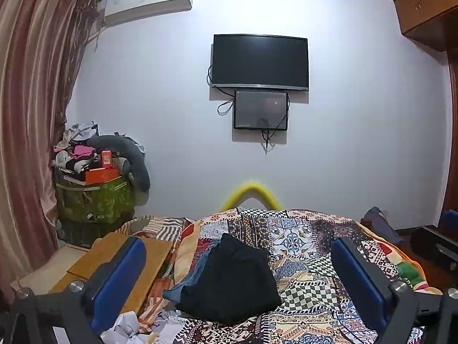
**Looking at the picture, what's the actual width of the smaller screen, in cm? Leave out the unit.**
40.8

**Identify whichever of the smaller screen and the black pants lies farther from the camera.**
smaller screen

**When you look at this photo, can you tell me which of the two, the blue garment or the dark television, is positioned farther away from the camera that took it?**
dark television

